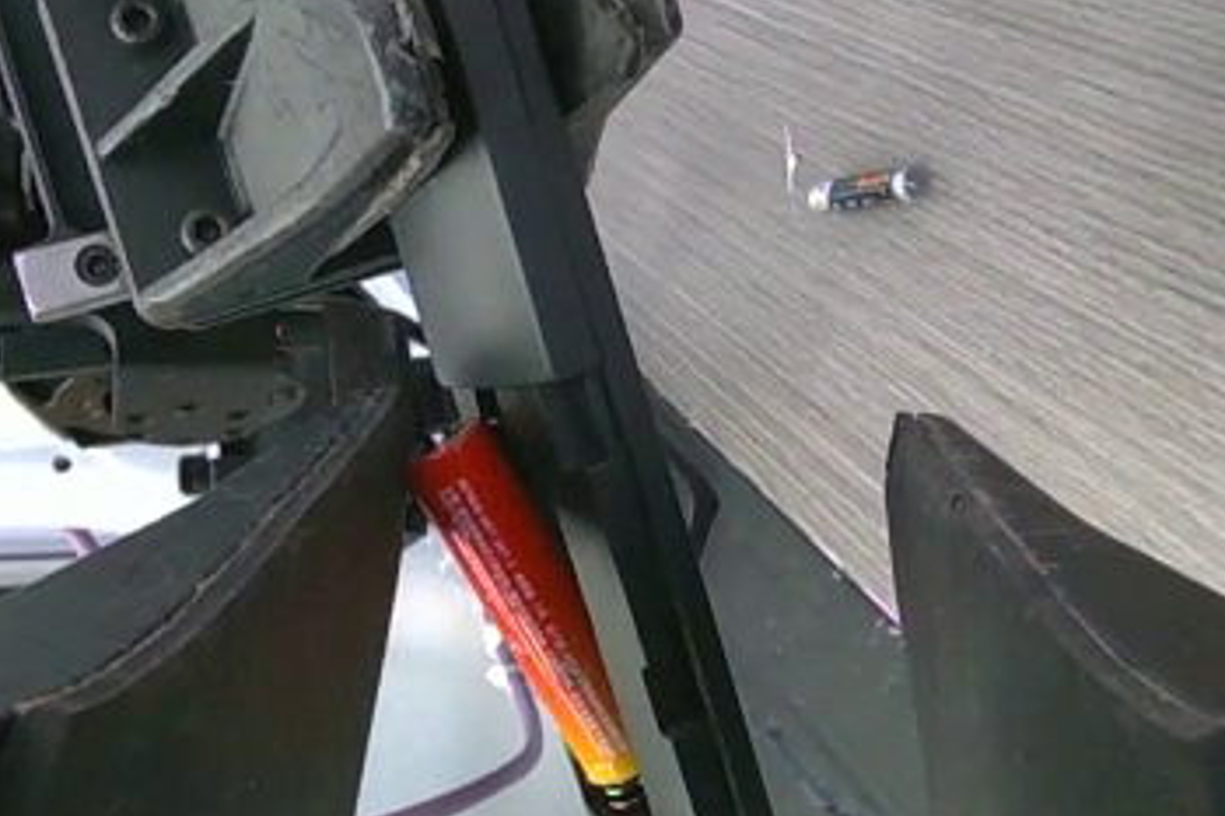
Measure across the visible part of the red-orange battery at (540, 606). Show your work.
Physical size ≈ 4.1 cm
Opposite edges: (443, 443), (636, 768)
Apparent size = √((636 − 443)² + (768 − 443)²) = 378 px
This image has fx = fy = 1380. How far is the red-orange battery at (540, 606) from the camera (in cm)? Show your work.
Distance from the camera = focal length × physical size / apparent size = 1380 × 4.1 / 378 = 15.0 cm
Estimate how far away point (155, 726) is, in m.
0.077
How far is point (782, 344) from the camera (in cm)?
43.4
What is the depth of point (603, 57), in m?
0.128
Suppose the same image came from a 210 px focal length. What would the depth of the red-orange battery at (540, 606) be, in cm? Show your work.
Distance from the camera = focal length × physical size / apparent size = 210 × 4.1 / 378 = 2.3 cm
